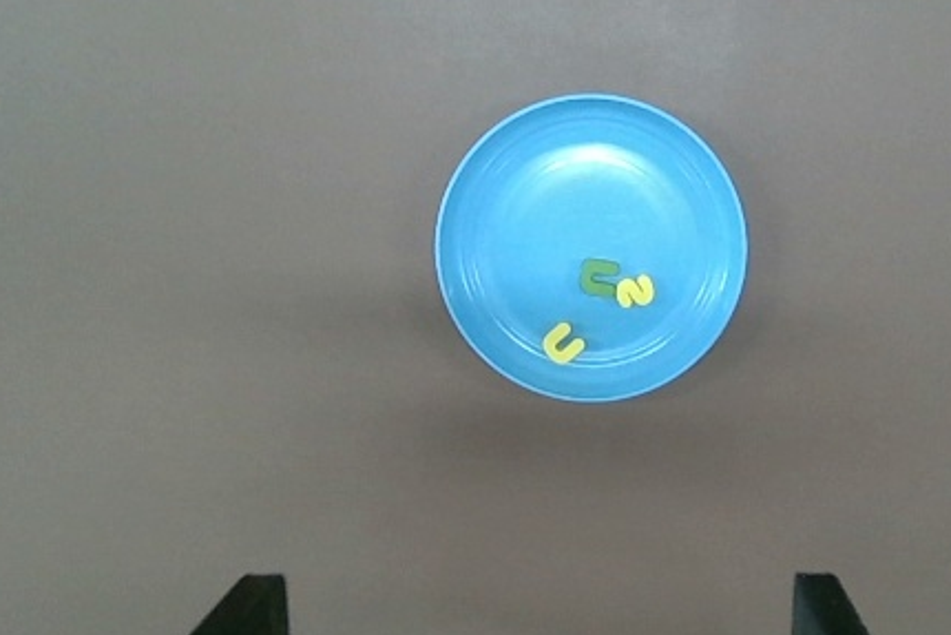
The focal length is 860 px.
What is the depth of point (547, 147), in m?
0.551
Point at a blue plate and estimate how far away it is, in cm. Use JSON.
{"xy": [593, 175], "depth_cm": 55.7}
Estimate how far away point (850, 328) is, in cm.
57.9
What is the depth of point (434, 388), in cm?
58.5
